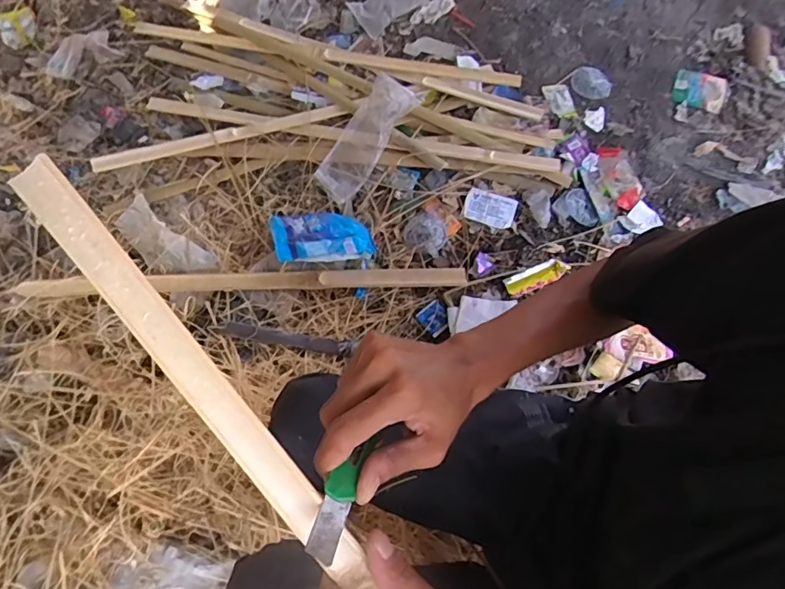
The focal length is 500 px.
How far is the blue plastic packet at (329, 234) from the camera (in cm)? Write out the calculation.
Edges: (273, 241), (371, 233)
Actual span ≈ 19.3 cm
Span in the image = √((371 − 273)² + (241 − 233)²) = 98 px
Depth = focal length × actual span ÷ span in the image = 500 × 19.3 ÷ 98 = 98.5 cm
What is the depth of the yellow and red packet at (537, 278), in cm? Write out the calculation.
Edges: (506, 290), (567, 264)
Actual span ≈ 13.4 cm
Span in the image = √((567 − 506)² + (290 − 264)²) = 66 px
Depth = focal length × actual span ÷ span in the image = 500 × 13.4 ÷ 66 = 101.5 cm
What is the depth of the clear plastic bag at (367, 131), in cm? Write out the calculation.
Edges: (402, 85), (330, 197)
Actual span ≈ 28.7 cm
Span in the image = √((402 − 330)² + (197 − 85)²) = 133 px
Depth = focal length × actual span ÷ span in the image = 500 × 28.7 ÷ 133 = 107.9 cm
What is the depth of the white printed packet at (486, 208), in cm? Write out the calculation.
Edges: (464, 201), (515, 216)
Actual span ≈ 11.2 cm
Span in the image = √((515 − 464)² + (216 − 201)²) = 53 px
Depth = focal length × actual span ÷ span in the image = 500 × 11.2 ÷ 53 = 105.7 cm
